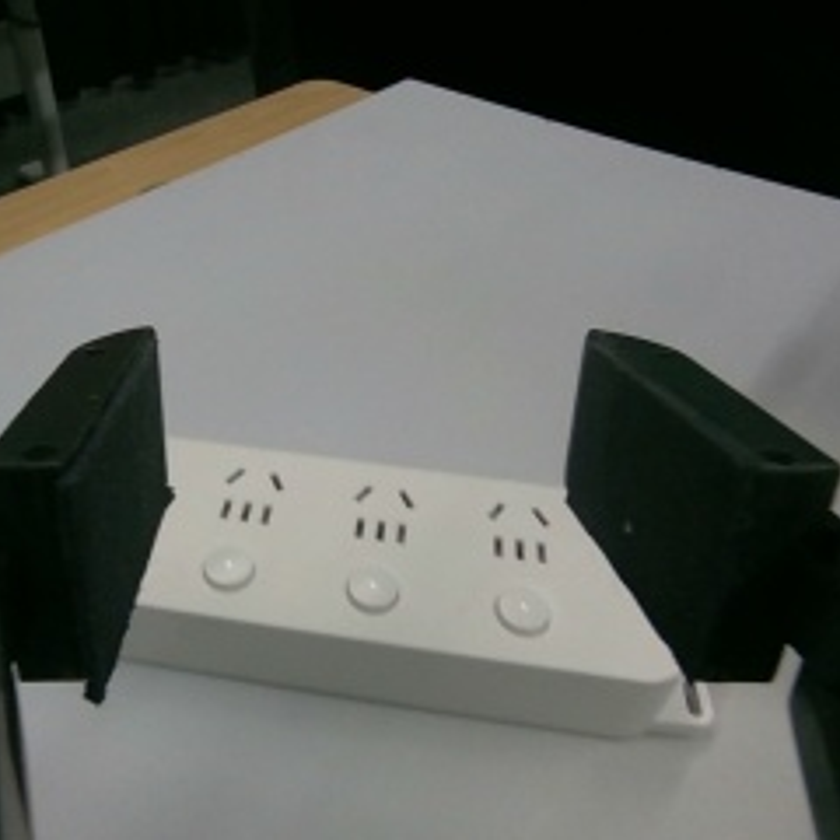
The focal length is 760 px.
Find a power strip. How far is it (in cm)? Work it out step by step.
Position in the image: (369, 582)
Edge pixels: (415, 704), (449, 479)
Apparent size = sqrt((449 - 415)**2 + (704 - 479)**2) = 228 px
Actual size ~ 7.0 cm
Depth = focal length * actual size / apparent size = 760 * 7.0 / 228 = 23.3 cm
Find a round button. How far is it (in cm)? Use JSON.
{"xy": [523, 610], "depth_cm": 21.2}
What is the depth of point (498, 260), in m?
0.41
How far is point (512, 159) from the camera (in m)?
0.52
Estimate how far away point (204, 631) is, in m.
0.21
